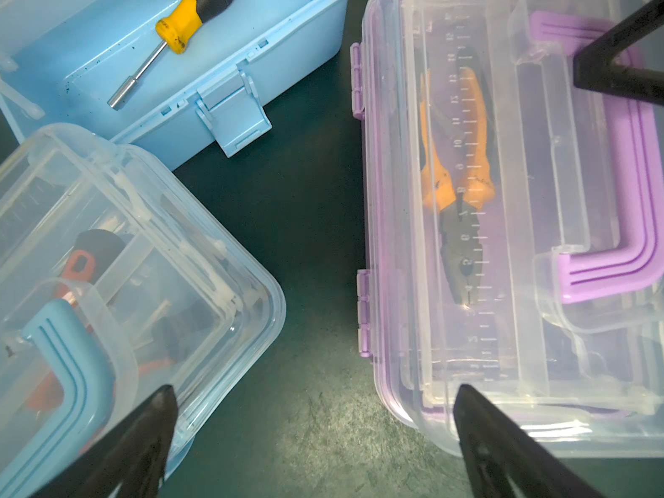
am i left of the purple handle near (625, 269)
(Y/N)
Y.
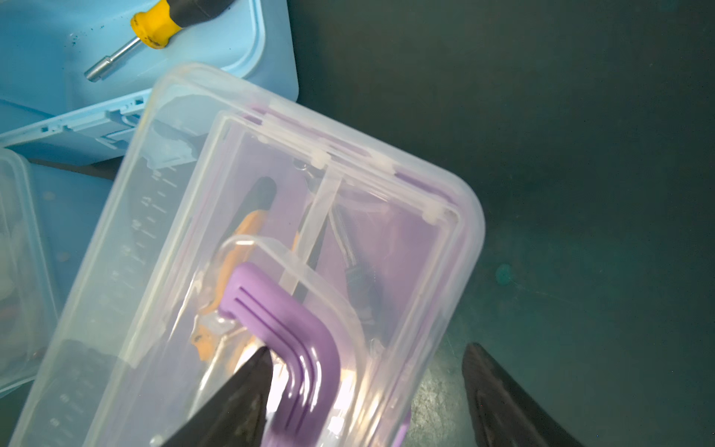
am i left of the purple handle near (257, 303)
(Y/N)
N.
